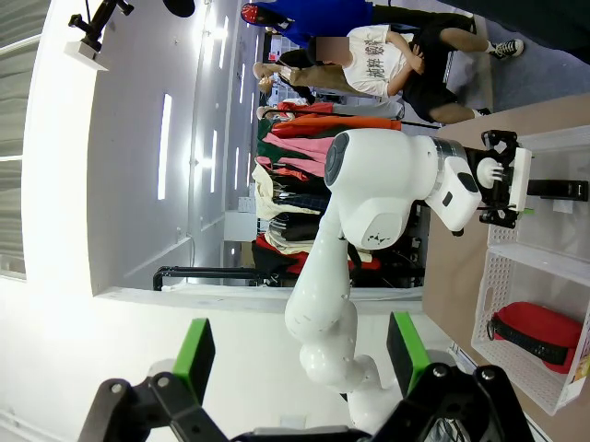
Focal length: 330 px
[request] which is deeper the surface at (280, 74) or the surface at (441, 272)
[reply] The surface at (280, 74)
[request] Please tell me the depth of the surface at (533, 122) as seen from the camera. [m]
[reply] 0.52 m
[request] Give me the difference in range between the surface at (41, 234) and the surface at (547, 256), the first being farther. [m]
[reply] 1.24 m
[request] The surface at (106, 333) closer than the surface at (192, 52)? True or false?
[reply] True
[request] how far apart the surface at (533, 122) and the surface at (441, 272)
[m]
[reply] 0.54 m
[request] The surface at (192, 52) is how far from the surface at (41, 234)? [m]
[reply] 2.74 m
